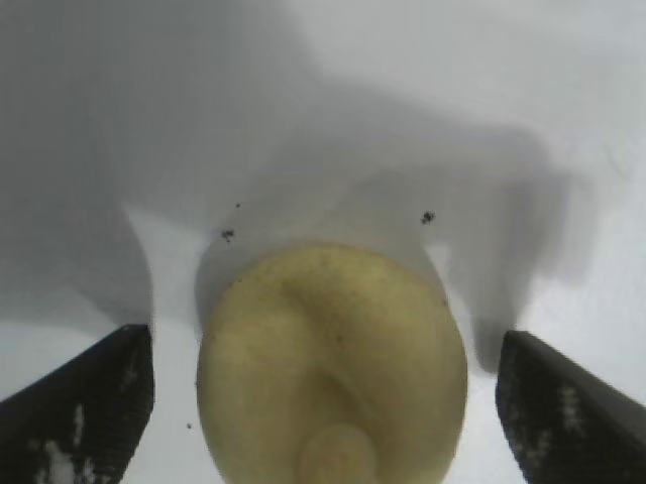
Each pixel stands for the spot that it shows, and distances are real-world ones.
> The point at x=95, y=148 is how far from the point at x=230, y=466? Reply in plain English.
Going straight from the point at x=230, y=466 to the point at x=95, y=148 covers 7.3 centimetres.
> Q: distance between the point at x=216, y=316 and the point at x=221, y=73? Reply in plain English.
A string stretched from the point at x=216, y=316 to the point at x=221, y=73 would measure 5.1 centimetres.
> What's the camera's distance to the point at x=230, y=363? Reply in plain English.
Seen from the camera, the point at x=230, y=363 lies at a depth of 10.3 centimetres.
